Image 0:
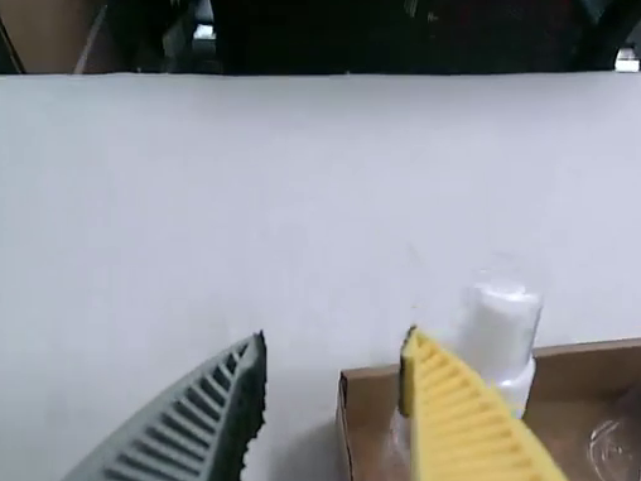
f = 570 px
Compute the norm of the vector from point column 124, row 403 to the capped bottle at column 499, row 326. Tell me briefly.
approx 0.190 metres
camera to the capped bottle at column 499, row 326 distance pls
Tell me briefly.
About 0.150 metres from the camera.
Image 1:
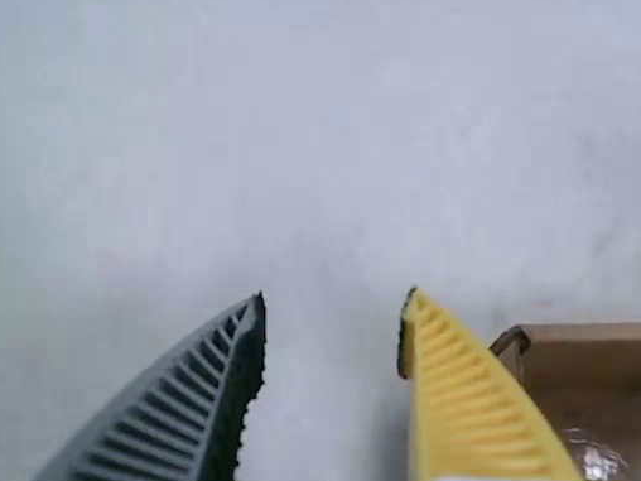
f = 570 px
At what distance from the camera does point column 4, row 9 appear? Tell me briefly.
It's about 0.302 metres away.
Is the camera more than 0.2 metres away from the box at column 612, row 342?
no
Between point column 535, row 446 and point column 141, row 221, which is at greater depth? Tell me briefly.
Point column 141, row 221, I'd say.
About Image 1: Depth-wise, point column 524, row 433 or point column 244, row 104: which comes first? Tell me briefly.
Should be point column 524, row 433.
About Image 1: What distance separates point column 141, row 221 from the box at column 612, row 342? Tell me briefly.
Looks like 0.175 metres.
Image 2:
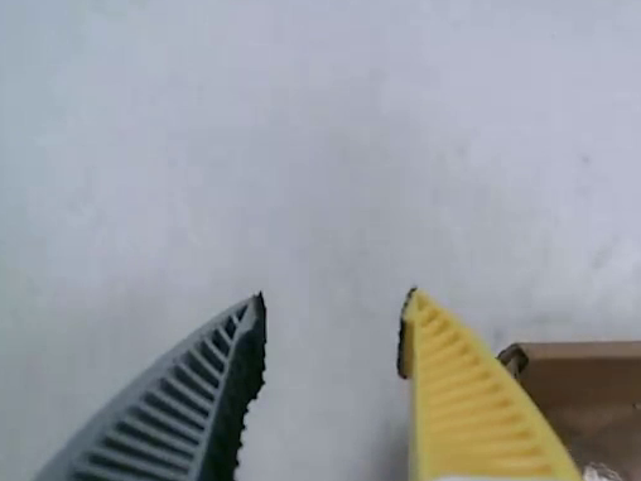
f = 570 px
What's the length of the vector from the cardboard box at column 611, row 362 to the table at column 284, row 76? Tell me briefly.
The distance is about 0.198 metres.
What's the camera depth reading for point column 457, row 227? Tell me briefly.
Maybe 0.238 metres.
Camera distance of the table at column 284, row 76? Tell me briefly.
That's 0.286 metres.
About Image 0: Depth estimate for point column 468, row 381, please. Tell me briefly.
Point column 468, row 381 sits about 0.104 metres away.
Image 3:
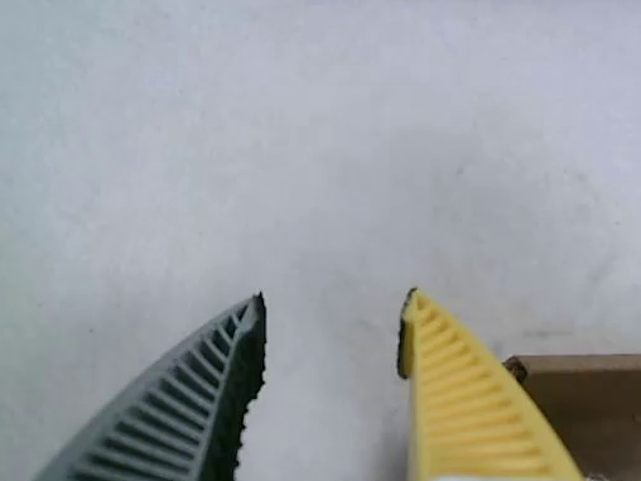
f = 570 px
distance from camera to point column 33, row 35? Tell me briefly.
It's about 0.321 metres away.
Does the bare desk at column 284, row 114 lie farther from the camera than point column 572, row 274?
yes
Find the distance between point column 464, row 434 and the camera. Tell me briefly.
Depth: 0.093 metres.
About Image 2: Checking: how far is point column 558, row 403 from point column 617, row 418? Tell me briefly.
0.021 metres
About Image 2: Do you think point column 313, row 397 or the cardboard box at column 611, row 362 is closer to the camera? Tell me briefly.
The cardboard box at column 611, row 362.
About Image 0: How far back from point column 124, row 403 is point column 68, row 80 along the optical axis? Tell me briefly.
Approximately 0.142 metres.
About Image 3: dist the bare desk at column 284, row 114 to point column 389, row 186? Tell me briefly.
Roughly 0.068 metres in a straight line.
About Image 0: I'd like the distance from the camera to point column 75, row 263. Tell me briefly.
Somewhere near 0.314 metres.
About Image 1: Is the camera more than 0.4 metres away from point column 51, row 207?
no
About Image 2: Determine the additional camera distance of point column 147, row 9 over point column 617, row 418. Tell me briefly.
0.125 metres, approximately.
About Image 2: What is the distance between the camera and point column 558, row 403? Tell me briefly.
The depth is 0.188 metres.
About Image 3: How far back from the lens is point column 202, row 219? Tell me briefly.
About 0.250 metres.
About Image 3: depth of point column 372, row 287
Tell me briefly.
0.231 metres, roughly.
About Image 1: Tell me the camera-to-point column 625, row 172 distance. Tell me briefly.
0.245 metres or so.
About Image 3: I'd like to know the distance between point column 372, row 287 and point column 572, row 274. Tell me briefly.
I'd say 0.081 metres.
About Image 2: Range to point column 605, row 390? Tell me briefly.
About 0.179 metres.
